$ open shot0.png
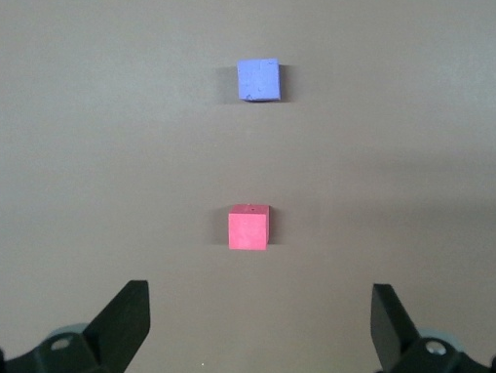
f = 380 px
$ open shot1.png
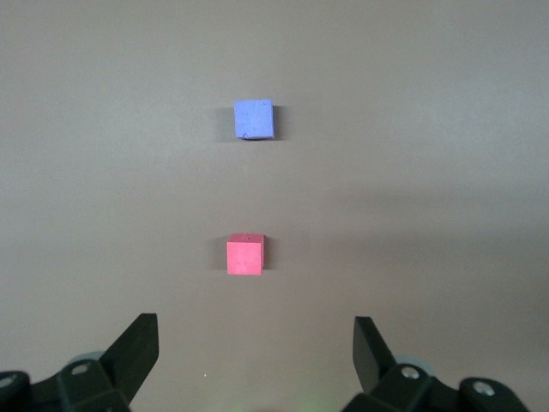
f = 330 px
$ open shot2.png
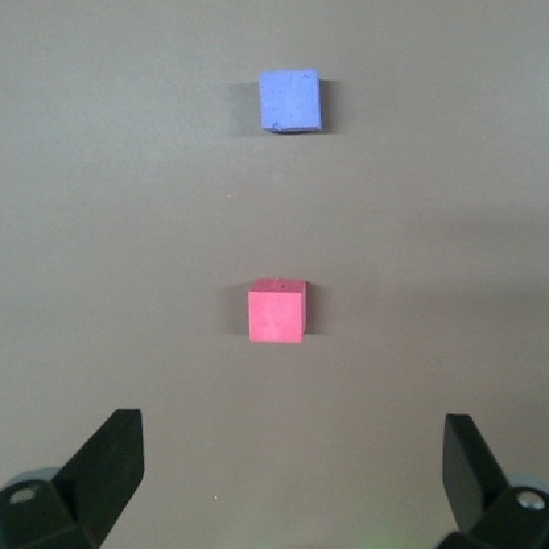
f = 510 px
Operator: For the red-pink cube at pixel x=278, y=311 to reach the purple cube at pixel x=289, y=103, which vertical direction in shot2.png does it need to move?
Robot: up
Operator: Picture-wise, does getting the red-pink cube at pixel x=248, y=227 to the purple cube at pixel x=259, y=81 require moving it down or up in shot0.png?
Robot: up
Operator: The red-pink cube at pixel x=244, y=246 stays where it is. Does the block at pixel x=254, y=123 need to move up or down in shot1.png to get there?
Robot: down
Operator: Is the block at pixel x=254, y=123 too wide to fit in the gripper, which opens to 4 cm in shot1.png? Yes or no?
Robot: Yes.
